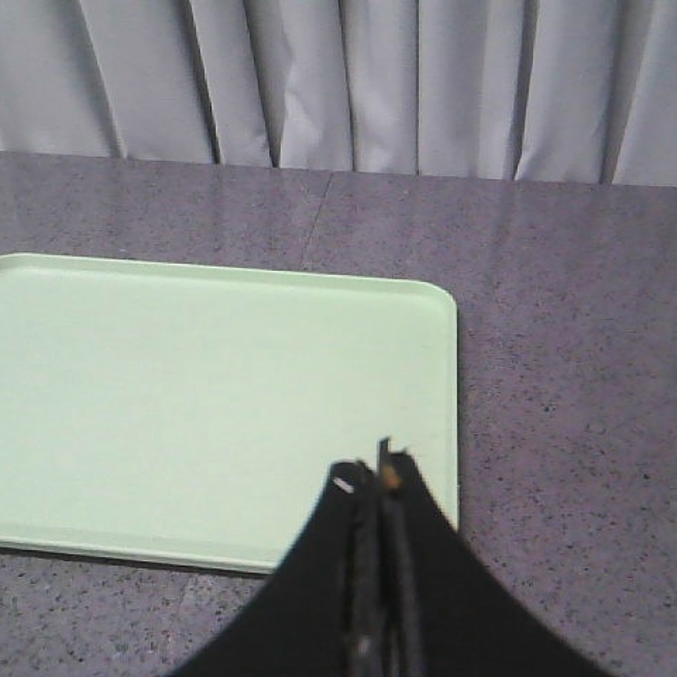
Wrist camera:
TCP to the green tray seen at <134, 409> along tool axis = 281 mm
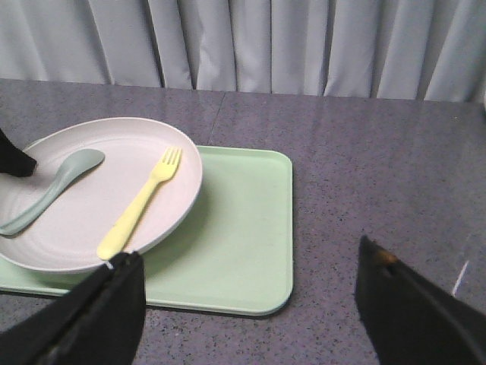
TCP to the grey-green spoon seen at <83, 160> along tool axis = 358 mm
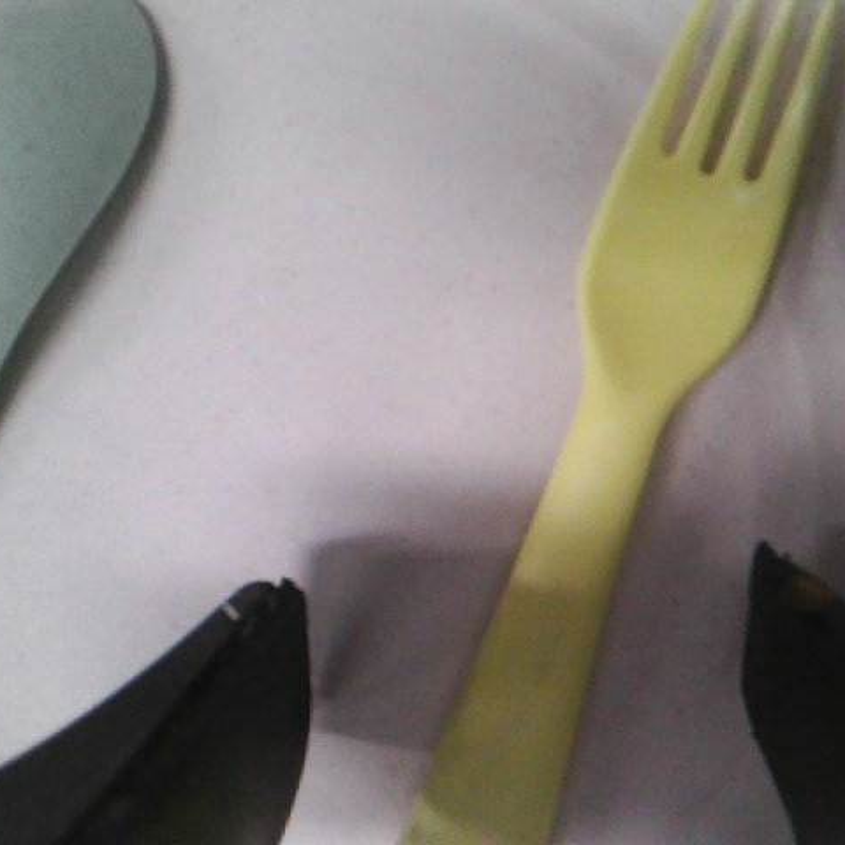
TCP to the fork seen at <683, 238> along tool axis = 26 mm
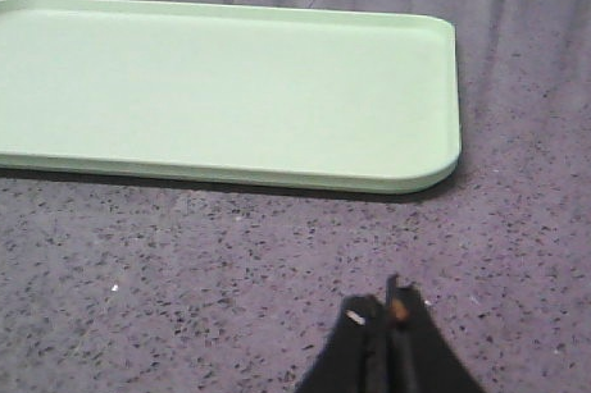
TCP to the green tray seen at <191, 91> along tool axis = 284 mm
